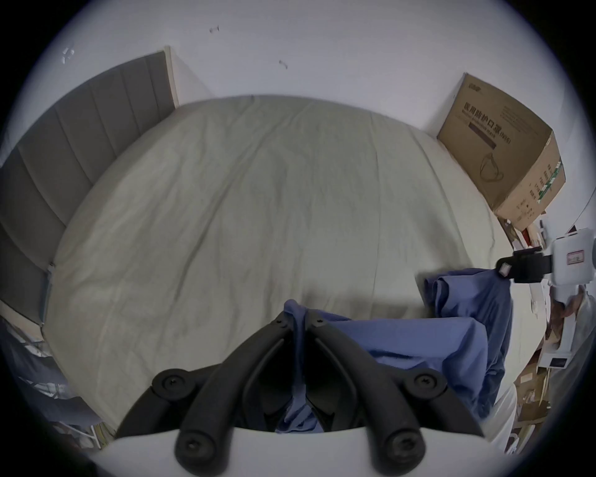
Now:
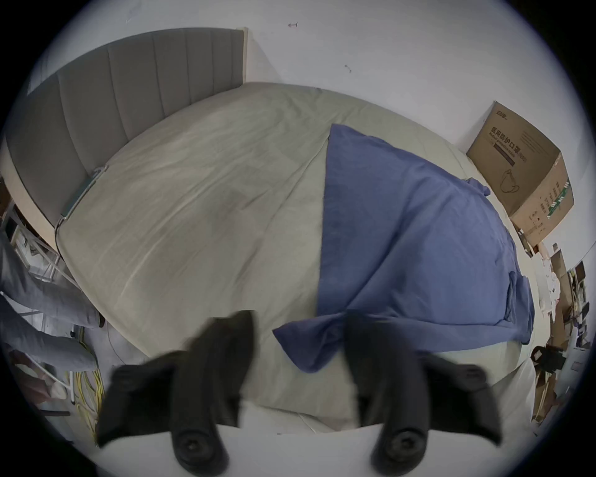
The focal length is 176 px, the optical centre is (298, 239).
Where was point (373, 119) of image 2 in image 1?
[306, 129]
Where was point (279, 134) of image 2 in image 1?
[166, 212]
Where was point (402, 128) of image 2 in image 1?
[348, 129]
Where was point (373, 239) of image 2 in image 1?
hidden
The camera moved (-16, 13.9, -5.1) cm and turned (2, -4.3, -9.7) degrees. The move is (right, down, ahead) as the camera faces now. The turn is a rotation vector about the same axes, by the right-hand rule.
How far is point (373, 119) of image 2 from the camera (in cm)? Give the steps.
In image 1: (306, 129)
Lens distortion: too large to triangulate
Depth ≈ 49.8 cm
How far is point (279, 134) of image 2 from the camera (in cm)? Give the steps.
In image 1: (166, 212)
Lens distortion: too large to triangulate
Depth ≈ 31.6 cm
